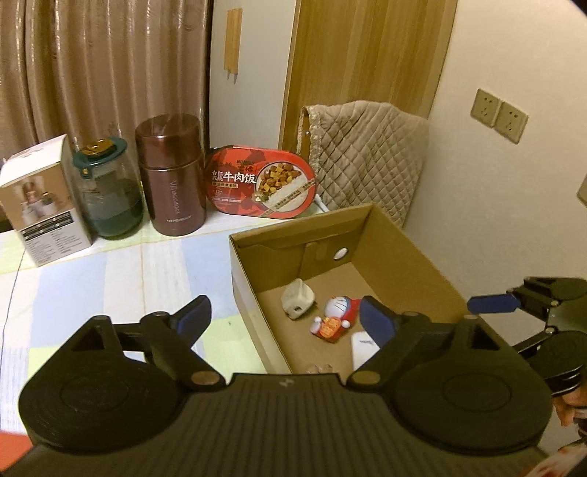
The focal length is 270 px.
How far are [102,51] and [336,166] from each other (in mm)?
1123

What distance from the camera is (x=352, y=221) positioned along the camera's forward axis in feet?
1.226

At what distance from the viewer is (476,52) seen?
1.619ft

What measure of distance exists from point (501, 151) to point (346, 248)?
550 mm

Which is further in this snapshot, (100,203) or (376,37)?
(376,37)

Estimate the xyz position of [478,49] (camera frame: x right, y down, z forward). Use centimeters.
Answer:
(53.2, -50.7, 48.0)

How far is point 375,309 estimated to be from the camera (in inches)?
4.73

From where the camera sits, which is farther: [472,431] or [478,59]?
[478,59]

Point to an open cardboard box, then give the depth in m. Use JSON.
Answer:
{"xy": [404, 239], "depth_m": 0.336}

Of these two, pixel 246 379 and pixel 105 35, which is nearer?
pixel 246 379

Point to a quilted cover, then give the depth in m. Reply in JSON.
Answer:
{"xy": [367, 161], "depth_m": 0.639}

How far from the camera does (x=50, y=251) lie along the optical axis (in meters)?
0.355

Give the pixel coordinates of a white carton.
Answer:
(44, 213)

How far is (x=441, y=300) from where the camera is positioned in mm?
294

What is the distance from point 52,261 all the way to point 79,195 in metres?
0.147

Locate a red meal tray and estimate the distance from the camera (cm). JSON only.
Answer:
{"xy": [262, 182], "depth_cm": 49.0}

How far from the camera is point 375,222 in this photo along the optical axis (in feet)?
1.254

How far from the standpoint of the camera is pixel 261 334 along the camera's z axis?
0.833 feet

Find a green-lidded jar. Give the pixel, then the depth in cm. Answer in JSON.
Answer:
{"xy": [108, 191], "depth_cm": 37.2}

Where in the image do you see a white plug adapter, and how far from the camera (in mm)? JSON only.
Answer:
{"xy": [297, 298], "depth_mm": 349}

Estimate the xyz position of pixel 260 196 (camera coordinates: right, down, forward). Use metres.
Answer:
(-0.047, -0.069, 0.502)

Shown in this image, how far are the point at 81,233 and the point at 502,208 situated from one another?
3.223 feet

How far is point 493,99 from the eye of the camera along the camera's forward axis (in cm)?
50.7
